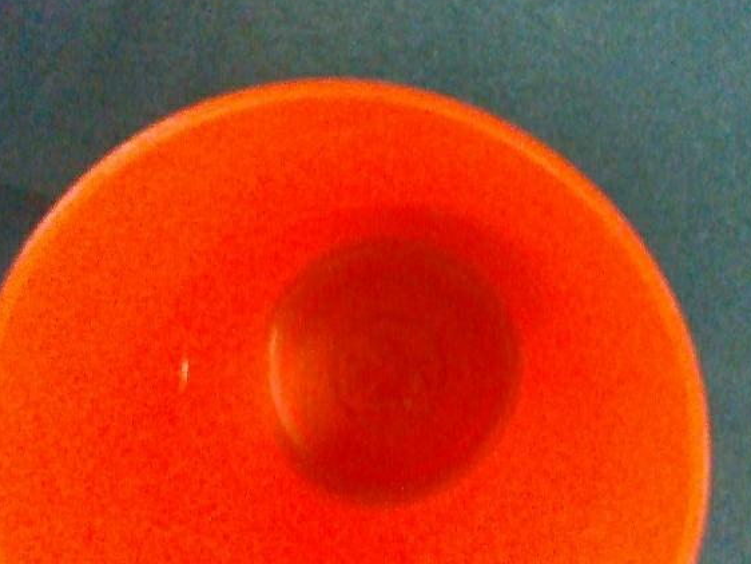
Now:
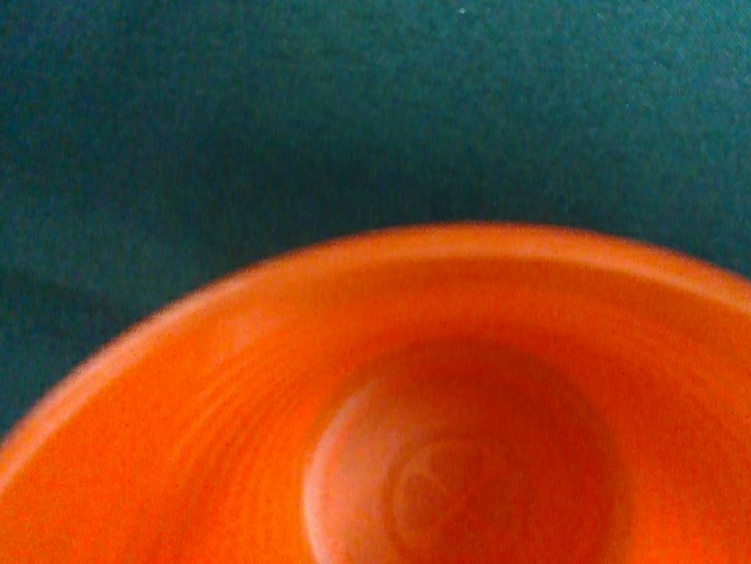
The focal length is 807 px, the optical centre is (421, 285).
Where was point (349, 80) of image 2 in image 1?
[299, 41]
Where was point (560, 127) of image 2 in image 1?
[465, 75]
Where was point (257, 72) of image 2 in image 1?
[227, 36]
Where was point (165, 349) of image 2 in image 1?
[151, 157]
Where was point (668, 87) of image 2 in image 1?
[548, 43]
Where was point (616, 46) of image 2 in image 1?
[507, 11]
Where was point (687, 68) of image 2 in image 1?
[562, 28]
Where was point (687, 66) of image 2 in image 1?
[562, 26]
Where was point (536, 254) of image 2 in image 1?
[364, 97]
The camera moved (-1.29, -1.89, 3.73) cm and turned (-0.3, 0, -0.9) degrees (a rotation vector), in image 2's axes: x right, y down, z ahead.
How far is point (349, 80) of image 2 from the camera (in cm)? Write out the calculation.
Same point in image 1: (299, 41)
Lens distortion: small
With the camera's turn undone = (299, 41) rotated by (0.3, 0, 0.9) degrees = (303, 34)
Parallax in x = 303 - 349 = -46 px
Pixels from centre = 303 - 421 = -118 px
Depth = (focal length · move right - pixels from centre · move ahead) / parallax = (807 · (-1.29) - (-118) · 3.73) / (-46) = (-1041.03 - (-440.14)) / (-46) = -600.89 / (-46) = 13.1 cm
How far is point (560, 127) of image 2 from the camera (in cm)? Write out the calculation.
Same point in image 1: (465, 75)
Lens distortion: small
With the camera's turn undone = (465, 75) rotated by (0.3, 0, 0.9) degrees = (468, 71)
Parallax in x = 468 - 560 = -92 px
Pixels from centre = 468 - 421 = 47 px
Depth = (focal length · move right - pixels from centre · move ahead) / parallax = (807 · (-1.29) - 47 · 3.73) / (-92) = (-1041.03 - 175.31) / (-92) = -1216.34 / (-92) = 13.2 cm
